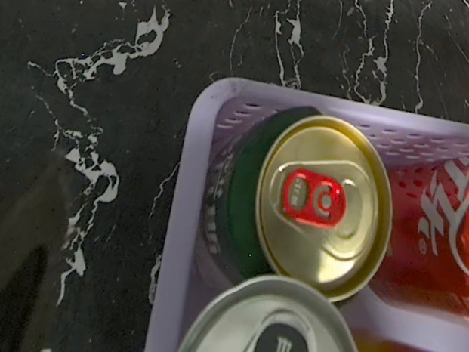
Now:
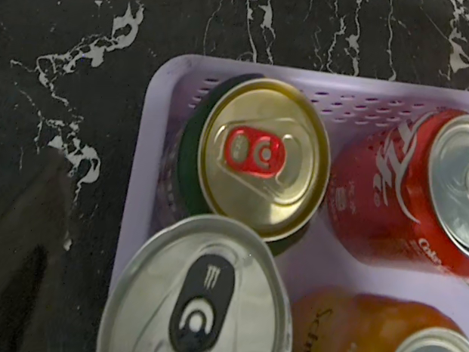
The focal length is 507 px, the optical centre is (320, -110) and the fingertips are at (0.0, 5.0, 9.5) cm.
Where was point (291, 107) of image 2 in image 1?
[352, 149]
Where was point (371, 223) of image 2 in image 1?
[411, 269]
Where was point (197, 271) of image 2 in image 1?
[266, 342]
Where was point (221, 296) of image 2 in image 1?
out of view
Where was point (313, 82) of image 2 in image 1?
[354, 114]
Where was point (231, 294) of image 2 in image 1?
out of view
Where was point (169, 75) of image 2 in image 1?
[213, 99]
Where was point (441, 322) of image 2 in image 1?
out of view
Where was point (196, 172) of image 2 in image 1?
[253, 218]
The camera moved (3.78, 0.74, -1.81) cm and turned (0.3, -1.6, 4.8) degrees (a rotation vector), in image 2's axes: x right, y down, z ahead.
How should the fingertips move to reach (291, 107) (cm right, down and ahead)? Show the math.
Match in image 1: (352, 149)
Lens distortion: small
Without the rotation = (352, 149) rotated by (-0.3, 1.6, -4.8) degrees = (388, 149)
Shift in x = 388 - 291 = 97 px
Pixels from centre = 388 - 320 = 68 px
Depth = (focal length * move right - pixels from centre * move ahead) / shift = (507 * 3.78 - 68 * (-1.81)) / 97 = (1916.46 - (-123.08)) / 97 = 2039.54 / 97 = 21.0 cm
Right of the camera ≈ -1.2 cm
Down from the camera ≈ 8.4 cm
Offset = (right, down, depth) - fingertips = (-1.2, 8.4, 21.0) - (0.0, 5.0, 9.5) = (-1.2, 3.4, 11.5) cm
Is that point where the fingertips would close? no
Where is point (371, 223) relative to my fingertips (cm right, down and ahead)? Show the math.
Match in image 1: (411, 269)
Lens distortion: small
Without the rotation = (411, 269) rotated by (-0.3, 1.6, -4.8) degrees = (458, 266)
Shift in x = 458 - 371 = 87 px
Pixels from centre = 458 - 320 = 138 px
Depth = (focal length * move right - pixels from centre * move ahead) / shift = (507 * 3.78 - 138 * (-1.81)) / 87 = (1916.46 - (-249.78)) / 87 = 2166.24 / 87 = 24.9 cm
Right of the camera ≈ 2.5 cm
Down from the camera ≈ 15.3 cm
Offset = (right, down, depth) - fingertips = (2.5, 15.3, 24.9) - (0.0, 5.0, 9.5) = (2.5, 10.3, 15.4) cm
Is that point where the fingertips would close? no
